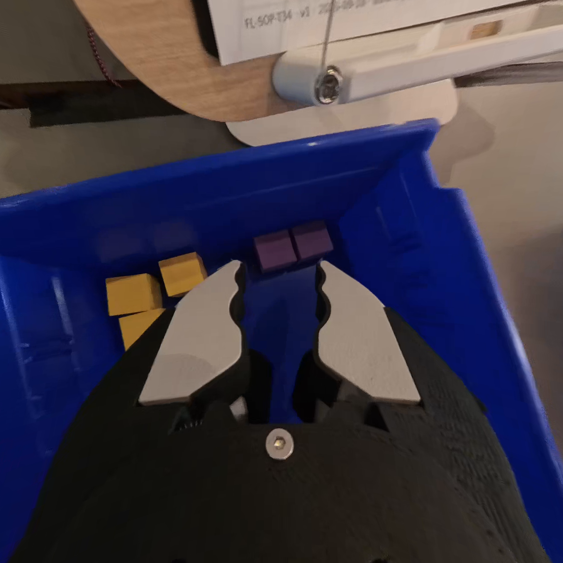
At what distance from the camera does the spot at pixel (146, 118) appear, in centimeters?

Approximately 19.4 centimeters.

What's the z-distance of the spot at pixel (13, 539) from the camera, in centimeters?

Its depth is about 8.5 centimeters.

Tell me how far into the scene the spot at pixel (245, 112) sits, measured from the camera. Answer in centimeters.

The spot at pixel (245, 112) sits about 10.5 centimeters away.

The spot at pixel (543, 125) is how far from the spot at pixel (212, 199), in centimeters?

Estimated: 36.0 centimeters.

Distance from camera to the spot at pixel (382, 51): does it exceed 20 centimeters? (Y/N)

N

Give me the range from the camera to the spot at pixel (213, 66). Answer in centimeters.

Its depth is about 9.0 centimeters.

